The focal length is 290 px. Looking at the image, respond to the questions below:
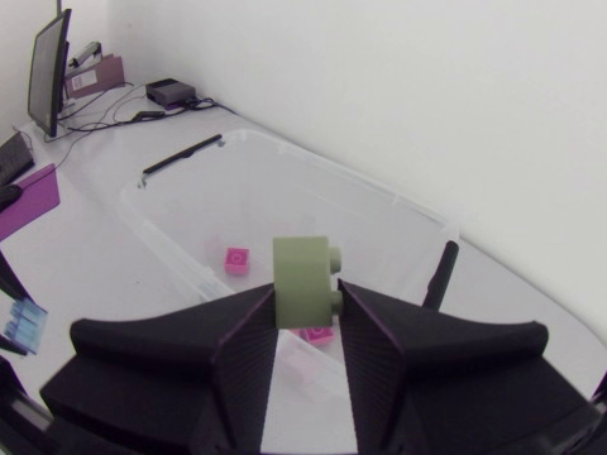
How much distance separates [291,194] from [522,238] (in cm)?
41.7

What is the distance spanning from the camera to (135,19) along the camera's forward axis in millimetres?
1077

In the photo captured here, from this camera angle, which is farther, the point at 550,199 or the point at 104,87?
the point at 104,87

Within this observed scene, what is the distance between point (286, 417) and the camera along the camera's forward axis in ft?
0.856

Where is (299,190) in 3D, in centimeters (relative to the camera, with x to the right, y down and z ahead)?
(-0.5, -4.3, 33.2)

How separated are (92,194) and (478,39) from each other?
775mm

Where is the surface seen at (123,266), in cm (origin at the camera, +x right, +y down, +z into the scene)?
(-27.9, 6.3, 38.1)

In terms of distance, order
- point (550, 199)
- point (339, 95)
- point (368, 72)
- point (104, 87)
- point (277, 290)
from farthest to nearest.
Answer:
point (104, 87)
point (339, 95)
point (368, 72)
point (550, 199)
point (277, 290)

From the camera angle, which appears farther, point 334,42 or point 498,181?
point 334,42

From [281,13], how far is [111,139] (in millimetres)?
581

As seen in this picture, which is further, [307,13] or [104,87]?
[104,87]

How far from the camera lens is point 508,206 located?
406 mm

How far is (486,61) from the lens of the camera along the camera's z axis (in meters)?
0.319

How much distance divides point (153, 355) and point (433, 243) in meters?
0.265

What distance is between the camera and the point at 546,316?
0.356 meters

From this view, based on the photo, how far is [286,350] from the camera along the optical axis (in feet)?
0.514

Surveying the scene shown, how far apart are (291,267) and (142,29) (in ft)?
5.465

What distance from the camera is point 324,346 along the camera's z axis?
12.82 inches

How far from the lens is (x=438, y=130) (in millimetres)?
442

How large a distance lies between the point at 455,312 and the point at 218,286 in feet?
1.152

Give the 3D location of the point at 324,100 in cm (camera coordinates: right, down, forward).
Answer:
(4.4, -27.7, 58.5)

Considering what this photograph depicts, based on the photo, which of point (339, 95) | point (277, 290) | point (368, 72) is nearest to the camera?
point (277, 290)

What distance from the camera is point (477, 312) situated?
369 mm
